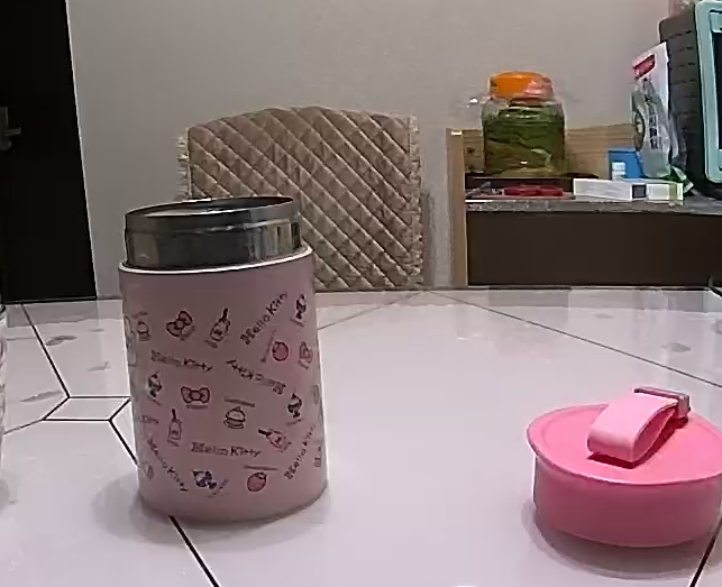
> Point to an uncapped bottle, then give the depth in mm.
x=224, y=363, 328 mm
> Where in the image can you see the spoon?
Spoon not visible
